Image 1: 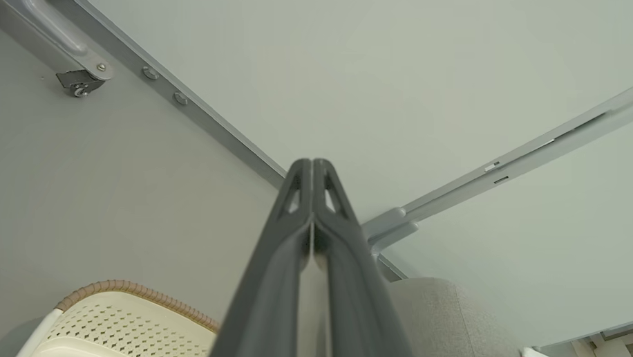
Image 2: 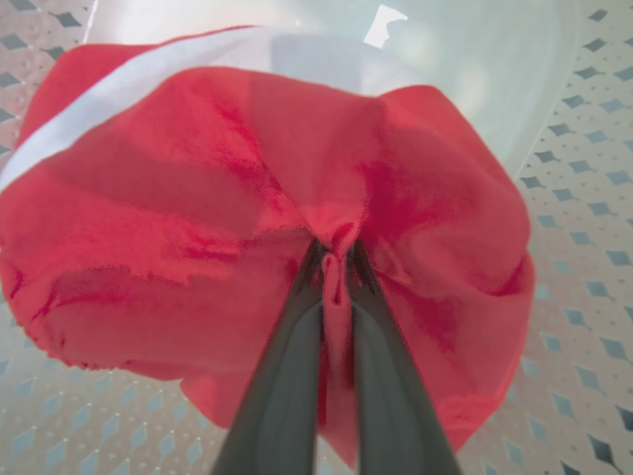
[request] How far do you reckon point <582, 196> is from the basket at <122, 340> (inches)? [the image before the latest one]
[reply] 38.6
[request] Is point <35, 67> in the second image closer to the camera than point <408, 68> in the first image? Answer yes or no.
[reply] yes
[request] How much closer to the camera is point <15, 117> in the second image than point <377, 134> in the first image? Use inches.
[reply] 24.7
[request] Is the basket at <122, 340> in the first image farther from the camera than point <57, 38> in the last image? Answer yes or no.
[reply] yes
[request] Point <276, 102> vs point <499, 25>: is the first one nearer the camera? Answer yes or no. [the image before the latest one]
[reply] no
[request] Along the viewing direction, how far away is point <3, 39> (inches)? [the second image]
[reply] 4.0
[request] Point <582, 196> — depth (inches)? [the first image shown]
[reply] 32.7
